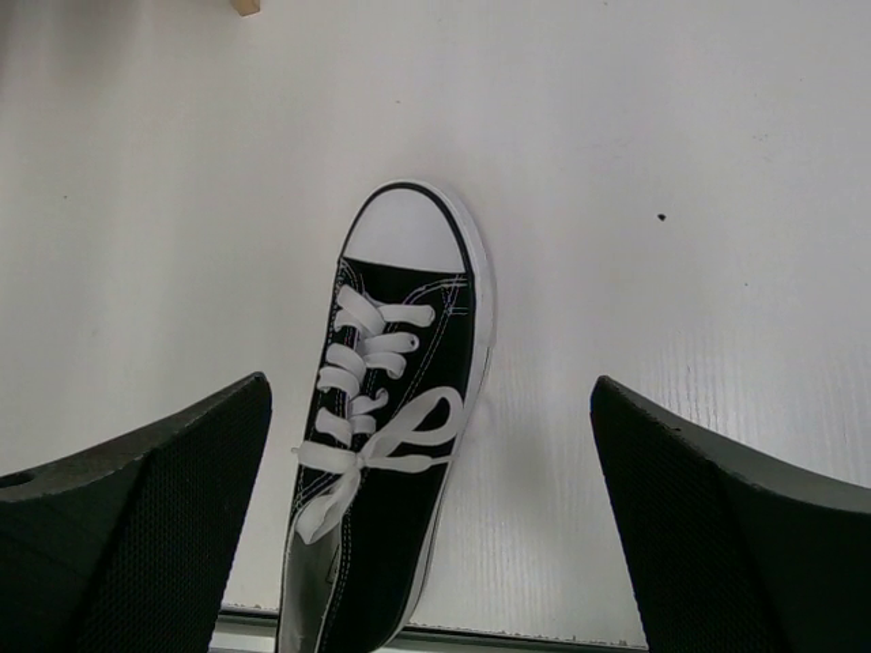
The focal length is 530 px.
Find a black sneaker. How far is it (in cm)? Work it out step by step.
Pixel: (406, 347)
Opposite edges: (310, 409), (458, 441)
Span in pixels = √((458 − 310)² + (441 − 409)²) = 151 px
Actual span ≈ 7.3 cm
Distance from the camera = focal length × actual span ÷ span in pixels = 530 × 7.3 ÷ 151 = 25.6 cm
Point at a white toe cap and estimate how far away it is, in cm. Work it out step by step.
Pixel: (400, 231)
Opposite edges: (358, 220), (453, 236)
Span in pixels = √((453 − 358)² + (236 − 220)²) = 96 px
Actual span ≈ 5.3 cm
Distance from the camera = focal length × actual span ÷ span in pixels = 530 × 5.3 ÷ 96 = 29.3 cm
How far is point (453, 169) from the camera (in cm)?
32.5
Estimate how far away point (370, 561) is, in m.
0.260
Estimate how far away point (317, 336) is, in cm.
32.8
